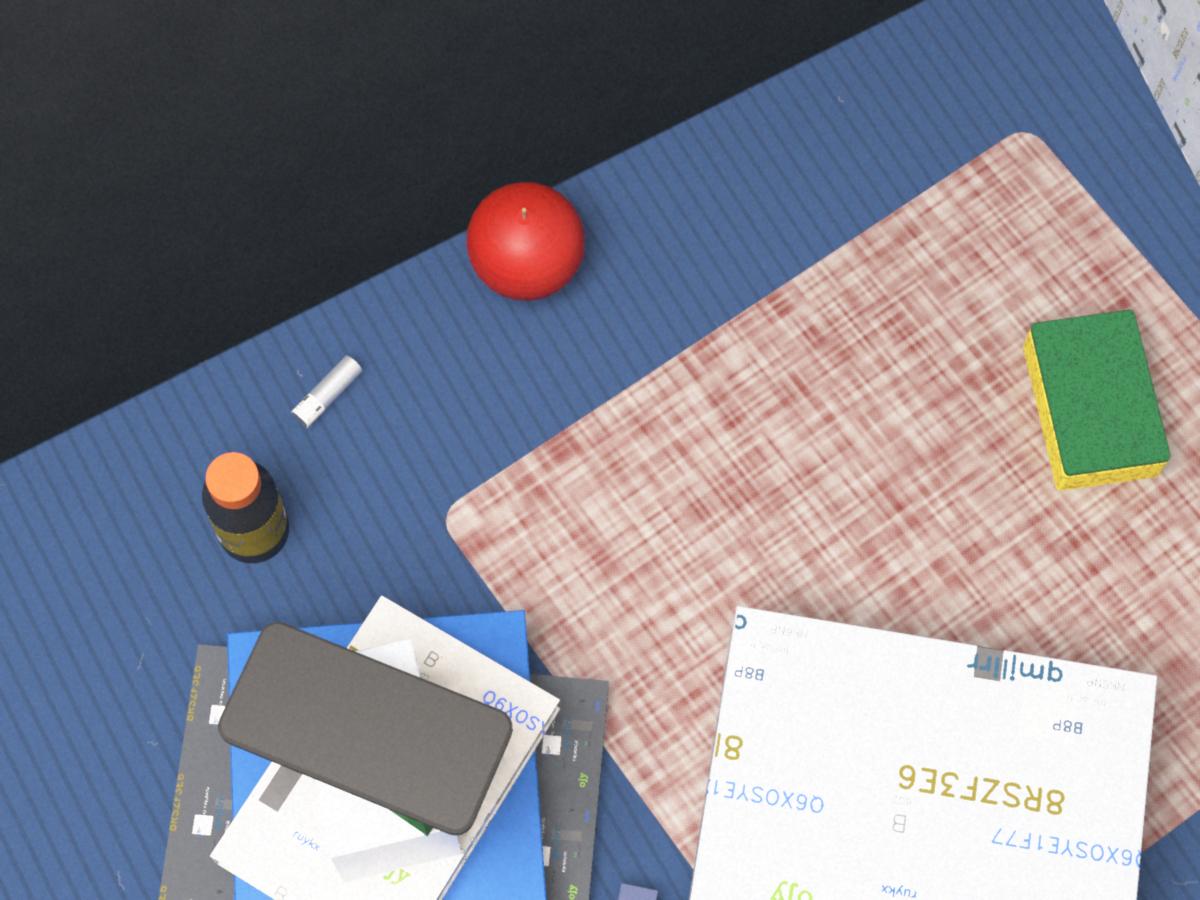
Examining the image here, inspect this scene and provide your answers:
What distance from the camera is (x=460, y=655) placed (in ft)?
4.457

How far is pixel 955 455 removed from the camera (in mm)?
1470

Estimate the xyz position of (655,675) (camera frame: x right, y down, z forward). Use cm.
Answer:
(3.3, 13.5, 142.0)

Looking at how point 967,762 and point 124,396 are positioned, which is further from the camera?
point 124,396

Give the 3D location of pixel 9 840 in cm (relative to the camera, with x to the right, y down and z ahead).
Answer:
(-34.4, 22.8, 138.4)

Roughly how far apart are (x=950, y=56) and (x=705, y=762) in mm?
505

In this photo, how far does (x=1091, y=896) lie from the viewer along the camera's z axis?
50.87 inches

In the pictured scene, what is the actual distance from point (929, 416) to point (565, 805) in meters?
0.335

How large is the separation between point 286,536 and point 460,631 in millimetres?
136

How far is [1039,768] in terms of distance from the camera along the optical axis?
1317 millimetres

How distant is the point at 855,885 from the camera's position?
129.4 centimetres

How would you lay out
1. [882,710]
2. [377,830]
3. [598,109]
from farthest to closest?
1. [598,109]
2. [882,710]
3. [377,830]

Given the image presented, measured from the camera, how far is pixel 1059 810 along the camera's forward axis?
51.52 inches

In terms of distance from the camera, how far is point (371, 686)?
1221 millimetres

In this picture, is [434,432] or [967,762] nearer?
[967,762]

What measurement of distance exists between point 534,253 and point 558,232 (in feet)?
0.067

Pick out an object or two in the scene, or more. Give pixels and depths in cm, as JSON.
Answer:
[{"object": "phone", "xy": [366, 728], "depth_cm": 121.3}, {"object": "sponge", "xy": [1096, 400], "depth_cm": 144.8}]

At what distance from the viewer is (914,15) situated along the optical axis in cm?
158.1
